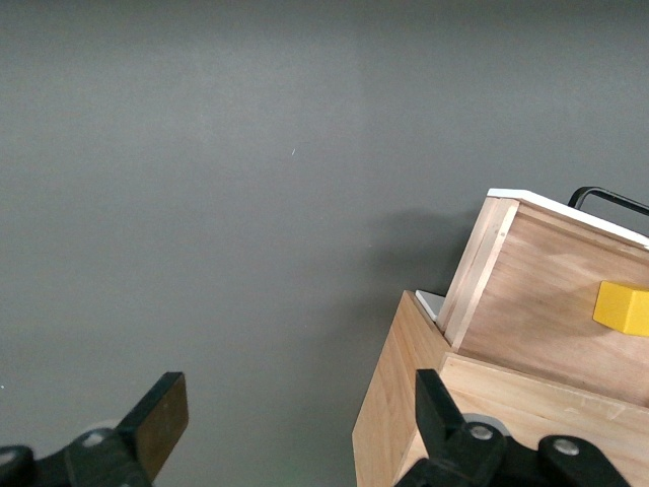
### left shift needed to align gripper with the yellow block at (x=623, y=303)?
no

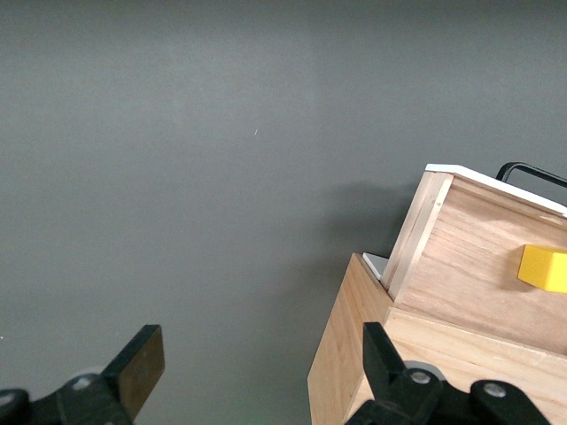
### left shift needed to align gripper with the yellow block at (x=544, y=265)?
no

